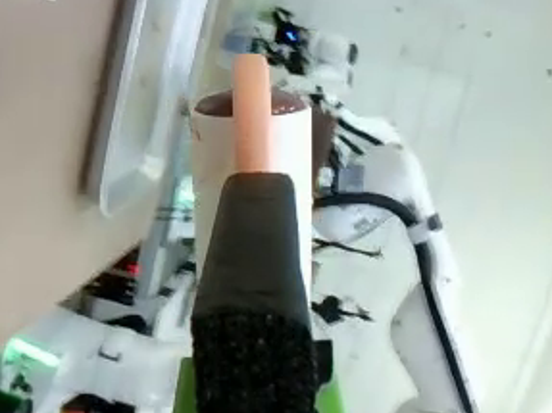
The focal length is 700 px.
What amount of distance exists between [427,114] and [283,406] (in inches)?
150.92

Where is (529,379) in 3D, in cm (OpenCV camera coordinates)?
(147.7, 99.9, 378.8)

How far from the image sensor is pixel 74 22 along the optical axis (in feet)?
1.972

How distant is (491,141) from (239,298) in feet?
12.760

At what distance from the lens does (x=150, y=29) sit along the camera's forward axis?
851 millimetres

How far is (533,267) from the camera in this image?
12.493 feet

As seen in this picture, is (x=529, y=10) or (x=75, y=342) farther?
(x=529, y=10)

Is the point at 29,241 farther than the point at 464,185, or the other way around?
the point at 464,185

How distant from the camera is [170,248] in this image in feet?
7.322

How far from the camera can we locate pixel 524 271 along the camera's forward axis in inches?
150.41

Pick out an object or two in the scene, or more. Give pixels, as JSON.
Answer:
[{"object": "lint roller", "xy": [252, 112]}]

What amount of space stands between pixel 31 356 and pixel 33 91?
0.572 meters

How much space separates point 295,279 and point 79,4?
1.814ft

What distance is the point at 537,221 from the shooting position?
12.424 ft

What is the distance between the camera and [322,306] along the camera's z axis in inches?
108.67

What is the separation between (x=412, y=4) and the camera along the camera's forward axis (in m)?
3.734

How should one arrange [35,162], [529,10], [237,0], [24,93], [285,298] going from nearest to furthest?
[285,298]
[24,93]
[35,162]
[237,0]
[529,10]

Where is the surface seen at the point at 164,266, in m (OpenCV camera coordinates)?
(-0.368, 0.200, 2.298)
